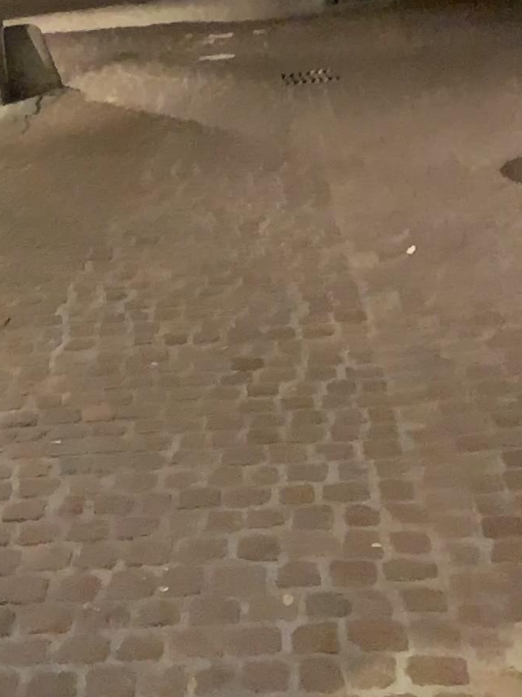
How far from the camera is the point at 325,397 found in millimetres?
3337

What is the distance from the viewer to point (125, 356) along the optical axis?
369cm

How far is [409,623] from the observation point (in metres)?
2.36

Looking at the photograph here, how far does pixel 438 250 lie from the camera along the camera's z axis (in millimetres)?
4431

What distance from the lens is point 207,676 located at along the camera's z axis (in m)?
2.24

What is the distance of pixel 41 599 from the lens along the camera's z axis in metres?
2.50

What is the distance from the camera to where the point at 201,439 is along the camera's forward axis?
3.15 metres

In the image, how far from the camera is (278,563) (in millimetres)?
2581
